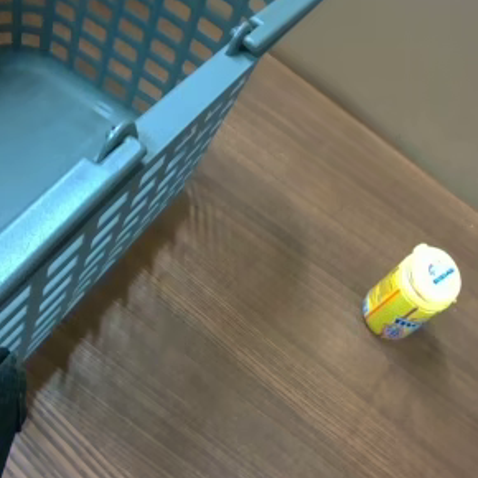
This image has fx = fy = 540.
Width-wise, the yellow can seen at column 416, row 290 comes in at 0.052 meters.
